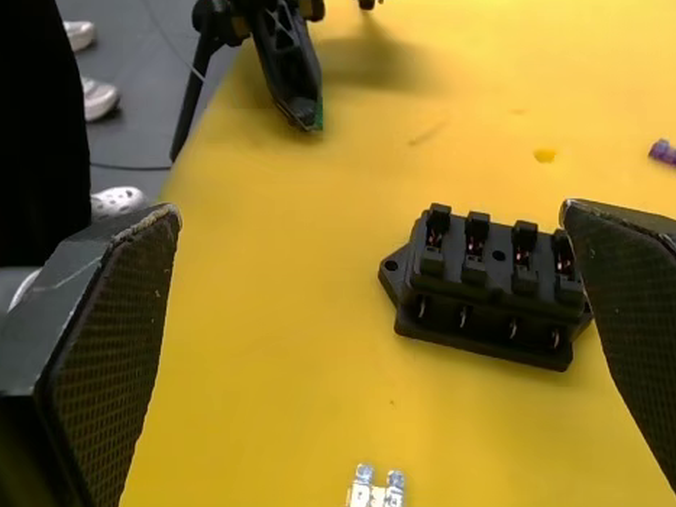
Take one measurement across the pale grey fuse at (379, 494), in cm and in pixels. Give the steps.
Actual size ≈ 1.7 cm
Opposite edges: (349, 494), (404, 494)
Size in the image = 404 - 349 = 55 px
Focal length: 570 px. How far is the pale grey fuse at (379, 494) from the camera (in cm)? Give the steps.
Depth = focal length * actual size / size in the image = 570 * 1.7 / 55 = 17.6 cm
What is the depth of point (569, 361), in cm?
20.2
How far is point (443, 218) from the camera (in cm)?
21.7
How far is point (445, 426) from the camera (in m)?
0.189
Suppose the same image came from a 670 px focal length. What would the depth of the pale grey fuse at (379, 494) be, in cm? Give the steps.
Depth = focal length * actual size / size in the image = 670 * 1.7 / 55 = 20.7 cm
